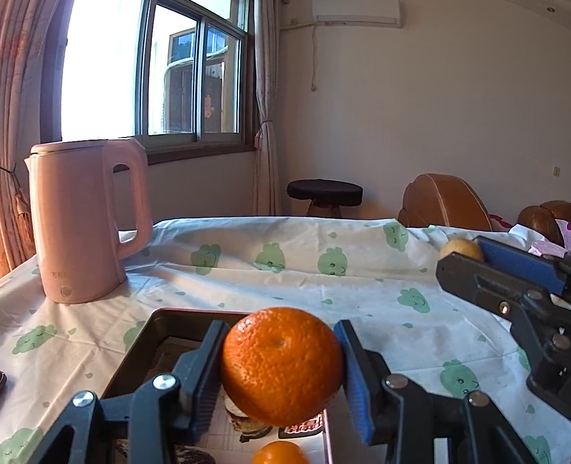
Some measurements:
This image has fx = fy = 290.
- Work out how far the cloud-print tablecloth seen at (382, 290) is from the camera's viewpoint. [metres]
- It's 0.374 metres away.
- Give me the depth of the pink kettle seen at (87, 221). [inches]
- The camera is 11.8 inches from the pink kettle seen at (87, 221).
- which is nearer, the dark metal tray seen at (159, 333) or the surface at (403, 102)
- It's the dark metal tray seen at (159, 333).
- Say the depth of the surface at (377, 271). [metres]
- About 0.412 metres from the camera.
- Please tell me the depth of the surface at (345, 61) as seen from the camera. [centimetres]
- Looks like 220.2 centimetres.
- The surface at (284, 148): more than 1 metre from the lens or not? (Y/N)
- Y
